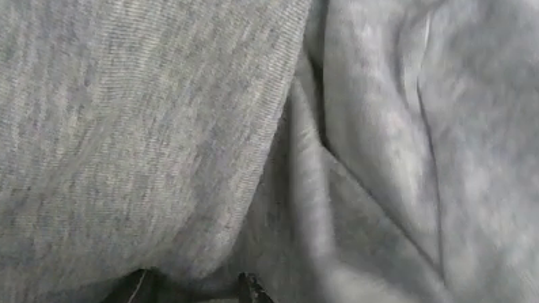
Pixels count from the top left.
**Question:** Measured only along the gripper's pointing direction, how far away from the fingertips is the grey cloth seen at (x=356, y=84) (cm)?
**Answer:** 3.4 centimetres

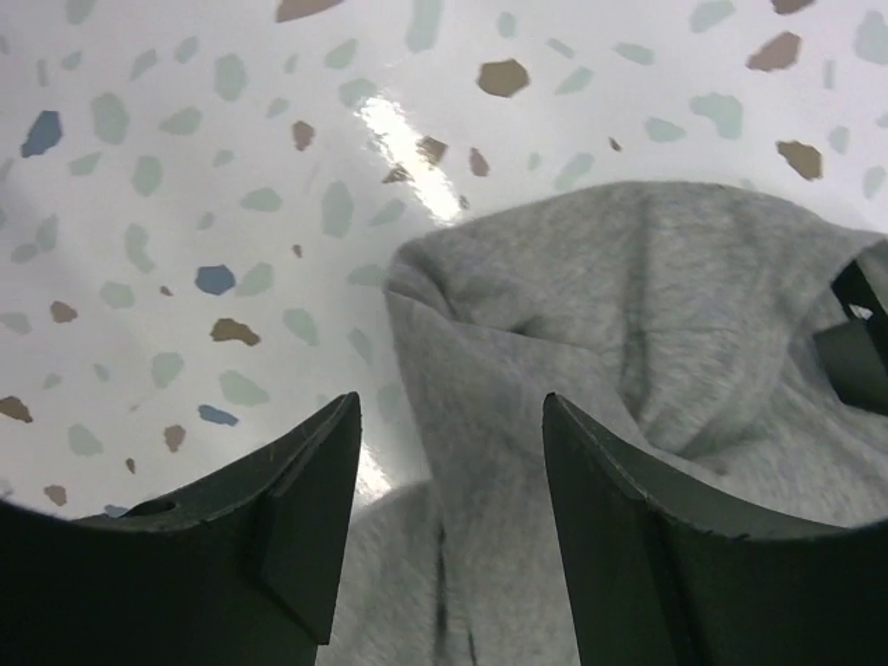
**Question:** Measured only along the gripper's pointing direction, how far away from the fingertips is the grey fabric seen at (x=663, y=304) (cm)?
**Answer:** 4.7 centimetres

